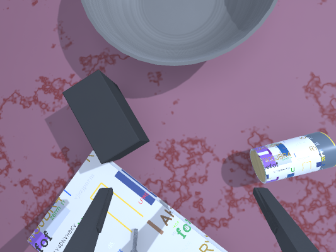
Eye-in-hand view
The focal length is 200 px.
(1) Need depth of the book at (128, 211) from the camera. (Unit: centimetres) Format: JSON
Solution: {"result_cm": 20.0}
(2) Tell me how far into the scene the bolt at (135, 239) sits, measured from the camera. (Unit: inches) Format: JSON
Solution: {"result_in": 7.6}
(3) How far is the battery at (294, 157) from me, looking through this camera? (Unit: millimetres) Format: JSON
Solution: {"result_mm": 173}
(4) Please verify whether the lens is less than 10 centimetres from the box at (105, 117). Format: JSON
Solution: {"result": false}
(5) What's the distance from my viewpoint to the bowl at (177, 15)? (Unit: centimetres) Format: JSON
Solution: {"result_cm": 22.1}
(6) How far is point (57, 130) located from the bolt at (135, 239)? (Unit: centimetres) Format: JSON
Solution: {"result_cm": 14.3}
